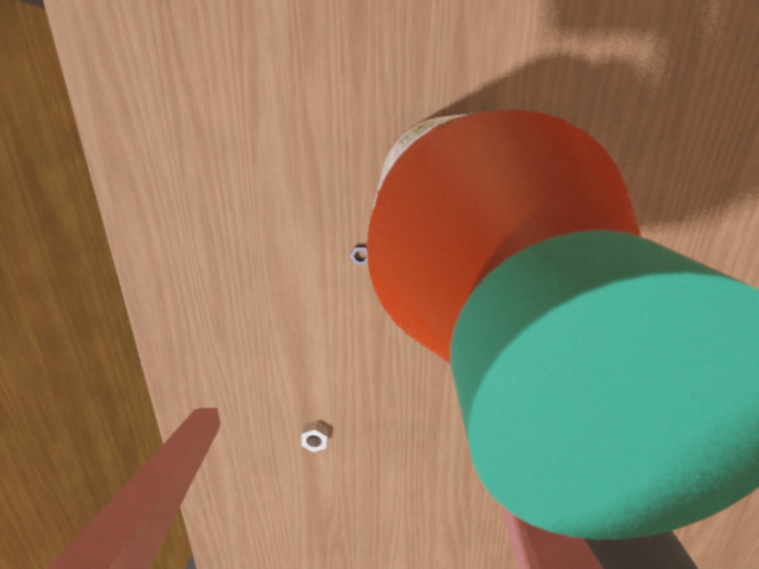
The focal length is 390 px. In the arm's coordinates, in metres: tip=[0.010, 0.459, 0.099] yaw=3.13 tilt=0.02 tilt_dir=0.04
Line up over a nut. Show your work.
Nut: pixel (358, 260)
Going straight down, the gripper lands at: (371, 273)
Gap right in the image ≈ -0.006 m
Gap up in the image ≈ 0.009 m
Image right, in the arm's axes = (cos(yaw), sin(yaw)) = (cos(3.13), sin(3.13)) = (-1.000, 0.012)
Image up, in the arm's axes = (-sin(yaw), cos(yaw)) = (-0.012, -1.000)
Move = gap right × image right + gap up × image up = -0.006 × (-1.000, 0.012) + 0.009 × (-0.012, -1.000) = (0.006, -0.009) m
Target = tip + move = (0.010, 0.459) + (0.006, -0.009) = (0.016, 0.450) m
Length of the move = √(0.006² + (-0.009)²) = 0.011 m
Lined up already (within 0.02 m)? 0.011 < 0.02, so yes
